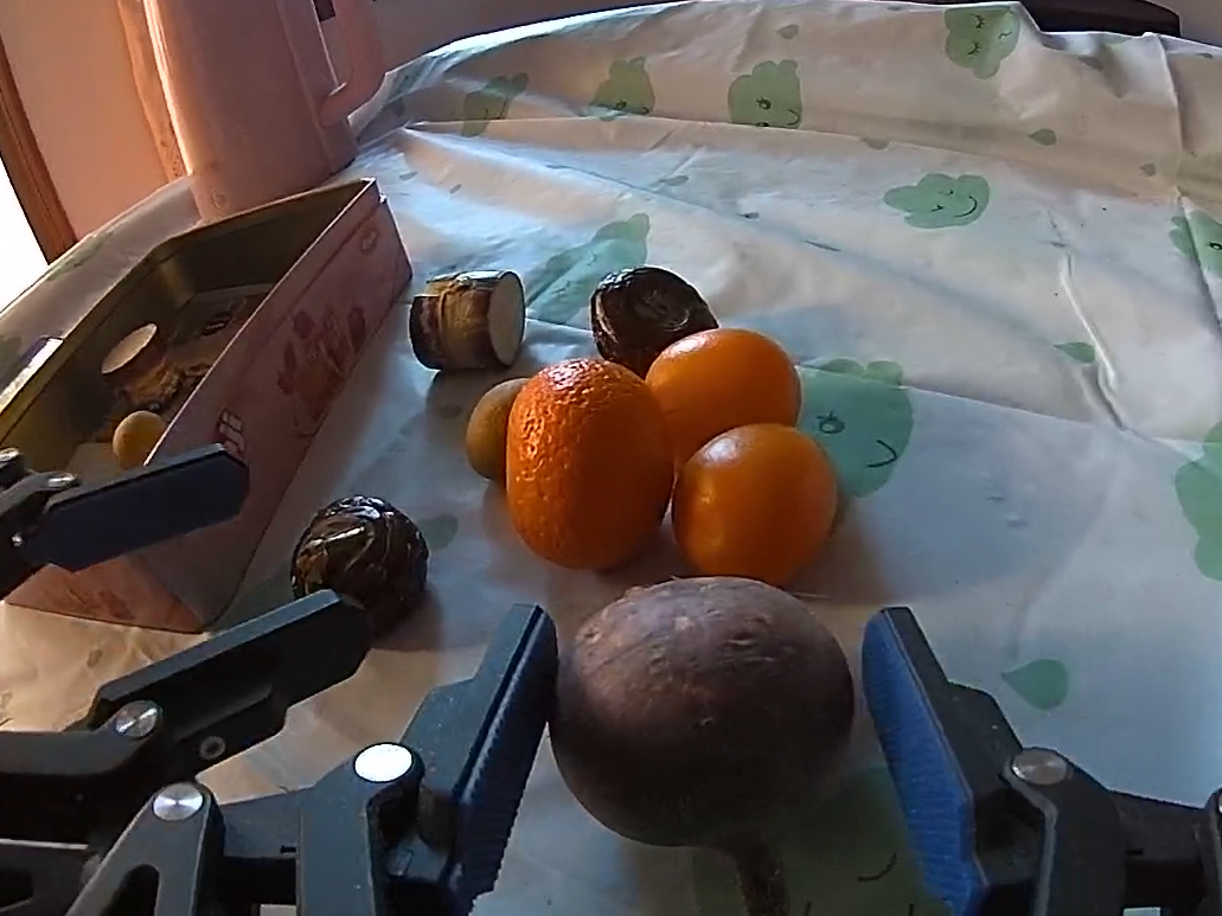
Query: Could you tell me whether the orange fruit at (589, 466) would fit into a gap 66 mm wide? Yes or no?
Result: yes
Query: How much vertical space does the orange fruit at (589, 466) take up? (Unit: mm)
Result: 42
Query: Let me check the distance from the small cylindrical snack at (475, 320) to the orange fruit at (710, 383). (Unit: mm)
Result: 89
